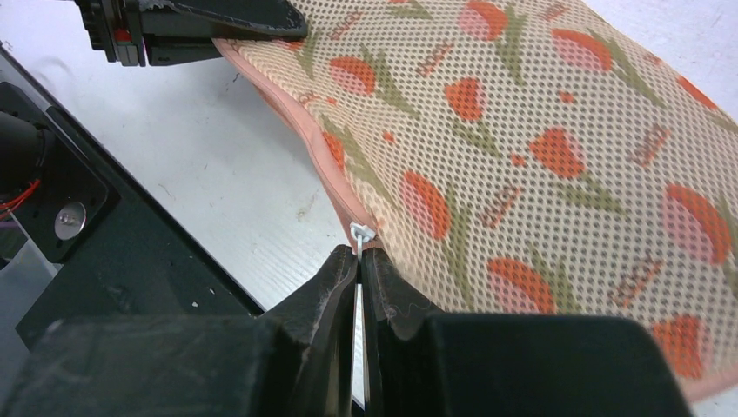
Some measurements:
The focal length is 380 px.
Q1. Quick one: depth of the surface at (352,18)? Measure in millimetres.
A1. 199 millimetres

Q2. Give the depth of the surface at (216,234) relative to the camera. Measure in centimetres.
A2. 25.3 centimetres

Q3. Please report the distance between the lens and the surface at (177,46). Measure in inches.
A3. 7.4 inches

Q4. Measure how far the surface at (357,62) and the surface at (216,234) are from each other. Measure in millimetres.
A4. 147 millimetres

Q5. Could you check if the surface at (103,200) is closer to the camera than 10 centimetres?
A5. No

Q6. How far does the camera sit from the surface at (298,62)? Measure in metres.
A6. 0.192 metres

